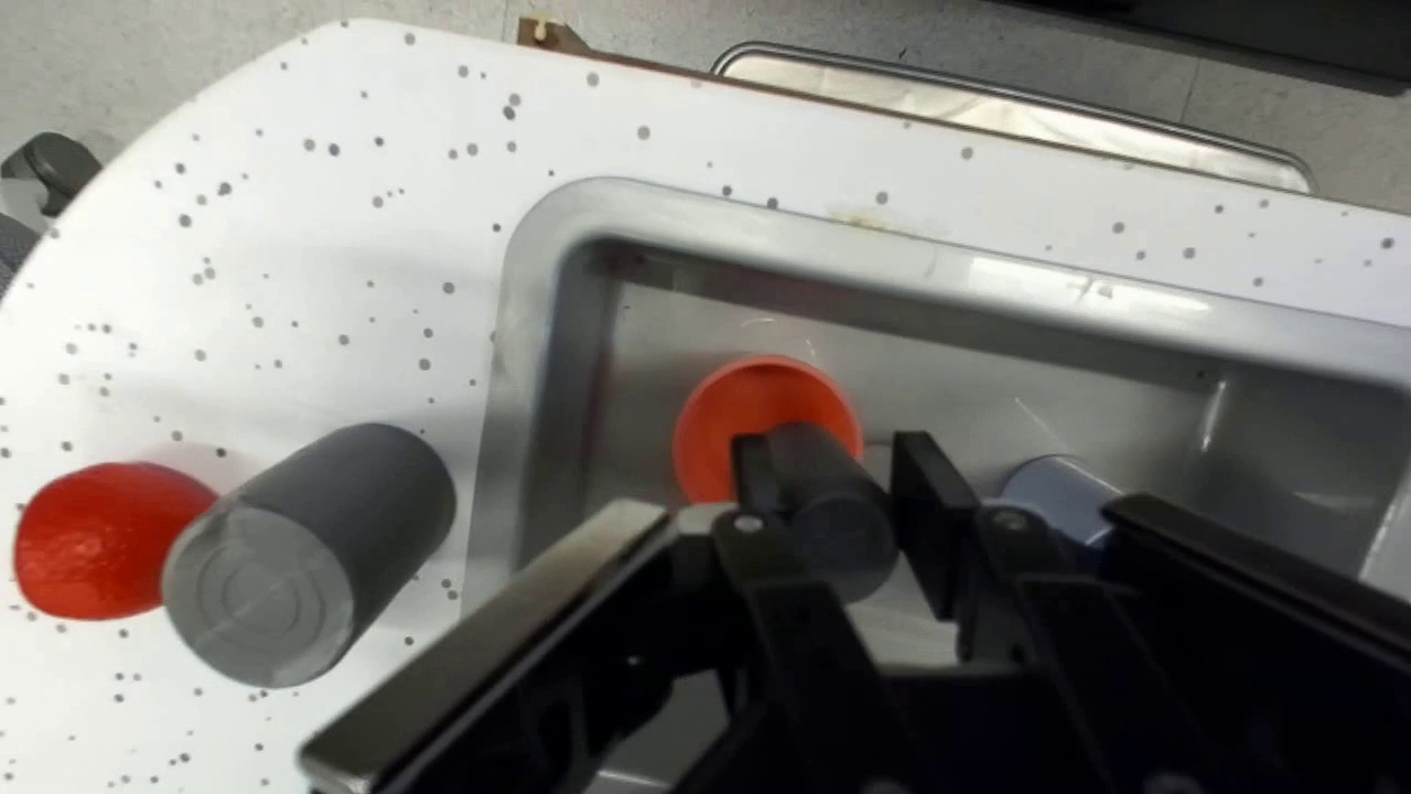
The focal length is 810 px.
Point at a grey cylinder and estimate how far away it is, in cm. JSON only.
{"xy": [291, 564], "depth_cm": 17.4}
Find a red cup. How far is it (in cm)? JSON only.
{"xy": [766, 393], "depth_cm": 22.8}
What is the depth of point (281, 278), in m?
0.225
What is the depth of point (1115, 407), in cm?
26.7
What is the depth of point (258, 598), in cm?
17.6
